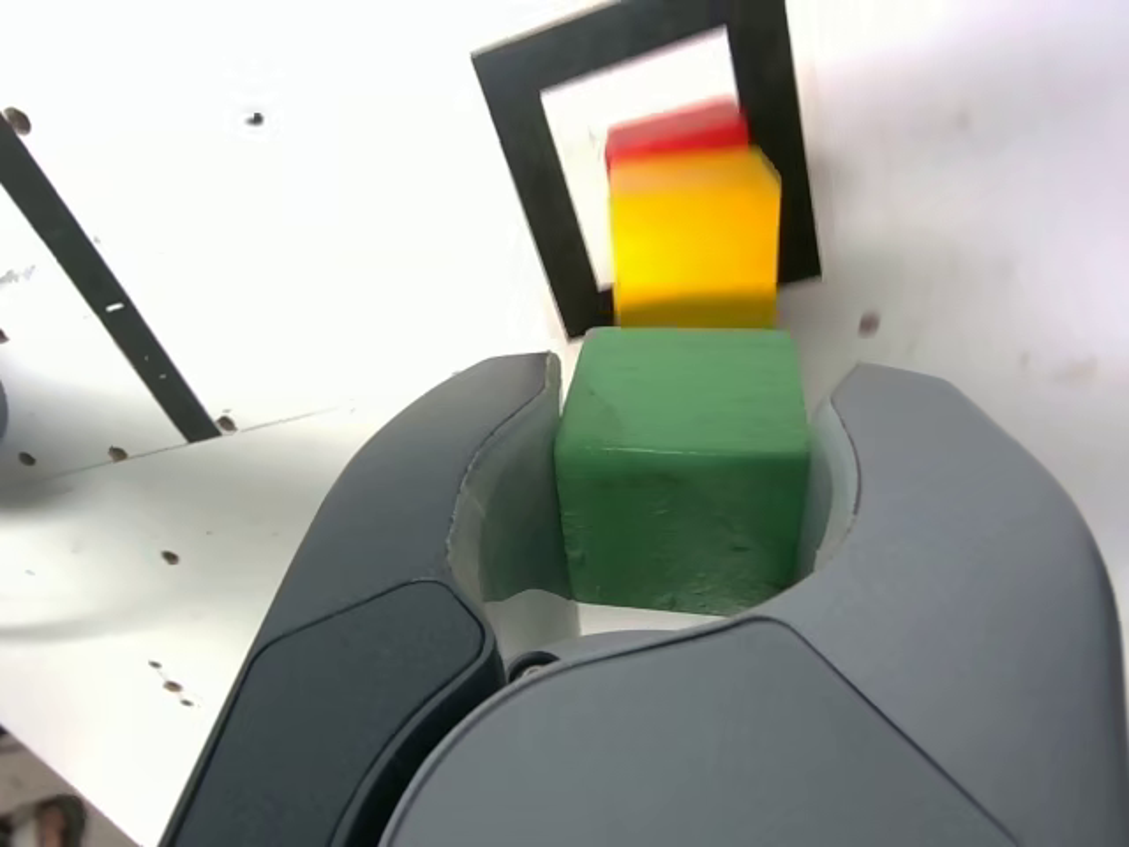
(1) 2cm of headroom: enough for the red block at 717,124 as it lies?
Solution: Nope
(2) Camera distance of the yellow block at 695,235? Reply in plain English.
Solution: From where the picture was taken, the yellow block at 695,235 is about 16.6cm away.
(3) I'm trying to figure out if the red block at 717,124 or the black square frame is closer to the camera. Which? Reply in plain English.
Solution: Weighing the red block at 717,124 against the black square frame for camera distance, the nearer is the red block.
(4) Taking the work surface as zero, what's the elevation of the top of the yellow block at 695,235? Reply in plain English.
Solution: The top of the yellow block at 695,235 is 8.4cm above the work surface.
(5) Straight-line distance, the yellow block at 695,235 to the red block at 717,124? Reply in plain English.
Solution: Taking depth into account, the yellow block at 695,235 and the red block at 717,124 are 5.1cm apart.
